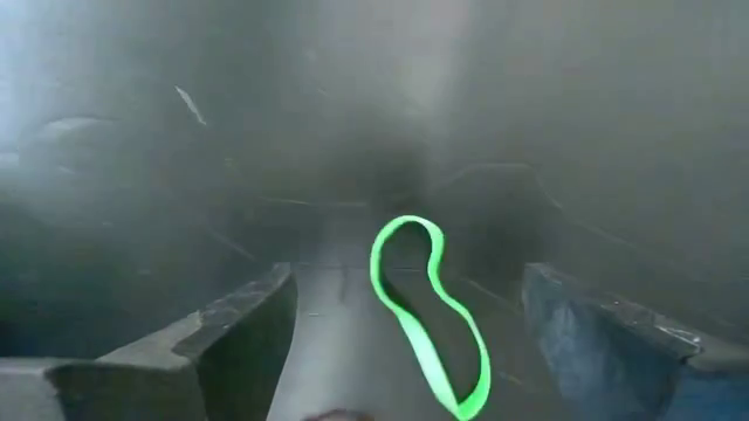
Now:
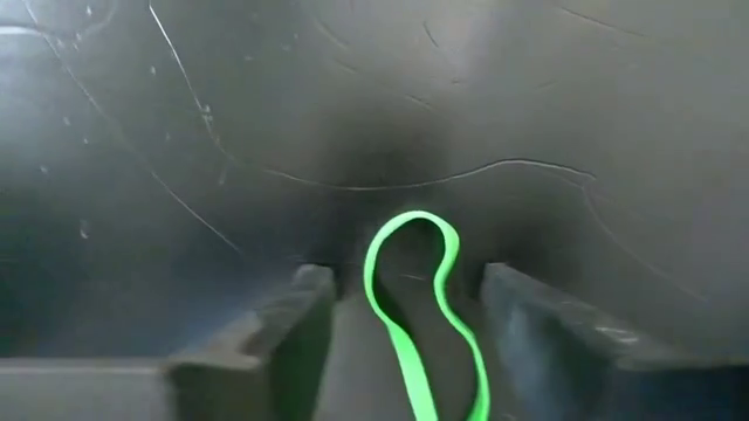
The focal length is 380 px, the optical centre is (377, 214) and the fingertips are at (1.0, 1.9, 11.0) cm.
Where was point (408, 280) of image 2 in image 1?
[406, 273]
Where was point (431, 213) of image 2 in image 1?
[418, 216]
